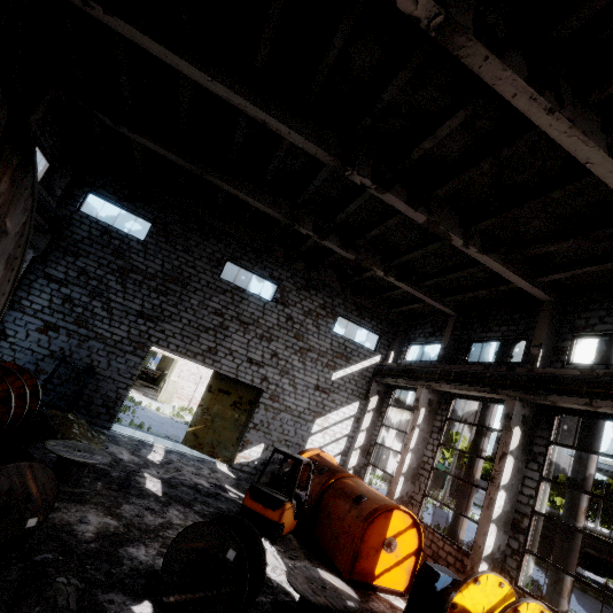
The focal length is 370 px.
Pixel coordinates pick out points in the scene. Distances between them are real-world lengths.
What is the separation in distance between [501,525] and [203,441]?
13029 millimetres

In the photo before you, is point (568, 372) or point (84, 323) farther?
point (84, 323)

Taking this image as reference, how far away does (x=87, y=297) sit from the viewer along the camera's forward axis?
15905 millimetres

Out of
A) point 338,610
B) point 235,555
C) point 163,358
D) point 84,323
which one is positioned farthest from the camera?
point 163,358

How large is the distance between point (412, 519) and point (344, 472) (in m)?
3.41

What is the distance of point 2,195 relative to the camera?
4.09ft

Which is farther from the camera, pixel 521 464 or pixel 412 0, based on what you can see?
pixel 521 464

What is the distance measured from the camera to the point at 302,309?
749 inches

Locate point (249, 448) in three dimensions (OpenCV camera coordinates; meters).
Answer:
(-2.69, 6.81, 17.23)

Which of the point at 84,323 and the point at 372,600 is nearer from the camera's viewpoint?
the point at 372,600

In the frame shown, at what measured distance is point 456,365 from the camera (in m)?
14.2

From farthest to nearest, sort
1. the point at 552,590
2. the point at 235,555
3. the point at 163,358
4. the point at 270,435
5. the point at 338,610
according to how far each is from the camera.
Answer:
the point at 163,358 → the point at 270,435 → the point at 552,590 → the point at 338,610 → the point at 235,555

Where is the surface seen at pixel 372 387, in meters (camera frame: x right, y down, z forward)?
(3.55, 4.40, 19.34)

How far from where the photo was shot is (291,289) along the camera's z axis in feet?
62.1

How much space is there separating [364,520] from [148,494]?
6.11m

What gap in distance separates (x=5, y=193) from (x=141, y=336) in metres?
16.5

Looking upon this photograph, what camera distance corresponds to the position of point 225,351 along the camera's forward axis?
17.5m

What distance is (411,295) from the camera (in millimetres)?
18100

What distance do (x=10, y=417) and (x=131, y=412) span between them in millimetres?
14840

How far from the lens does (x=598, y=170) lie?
7.19 meters

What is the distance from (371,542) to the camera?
967cm

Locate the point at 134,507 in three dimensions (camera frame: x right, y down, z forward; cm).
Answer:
(-433, 513, 917)

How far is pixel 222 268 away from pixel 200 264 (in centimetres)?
100
